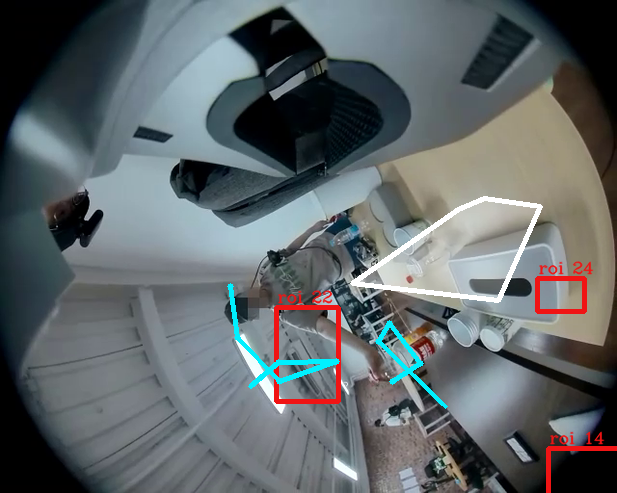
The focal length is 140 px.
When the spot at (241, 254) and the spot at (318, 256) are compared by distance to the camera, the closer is the spot at (318, 256).
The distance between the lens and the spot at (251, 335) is 241.4cm.
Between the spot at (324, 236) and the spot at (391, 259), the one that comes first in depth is the spot at (391, 259).
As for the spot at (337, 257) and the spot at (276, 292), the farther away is the spot at (337, 257).
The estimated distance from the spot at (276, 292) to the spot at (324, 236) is 51.7cm.
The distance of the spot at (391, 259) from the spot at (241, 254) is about 178.1cm.
